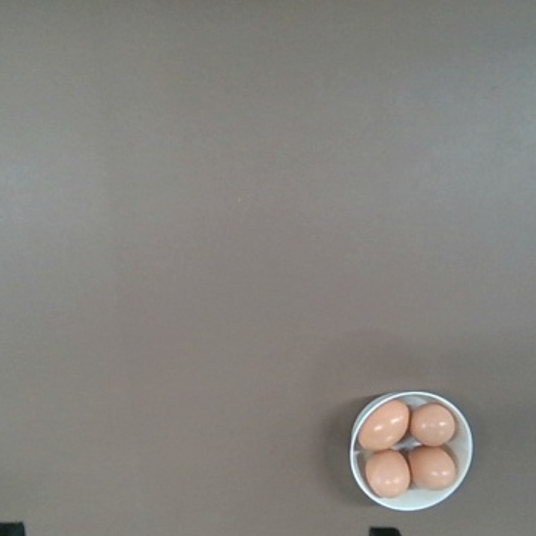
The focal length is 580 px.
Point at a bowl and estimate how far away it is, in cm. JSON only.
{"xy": [415, 499], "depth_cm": 56.3}
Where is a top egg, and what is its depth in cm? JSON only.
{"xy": [385, 424], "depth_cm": 55.1}
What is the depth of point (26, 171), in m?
0.55
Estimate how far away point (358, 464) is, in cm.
57.9
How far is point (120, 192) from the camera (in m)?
0.55
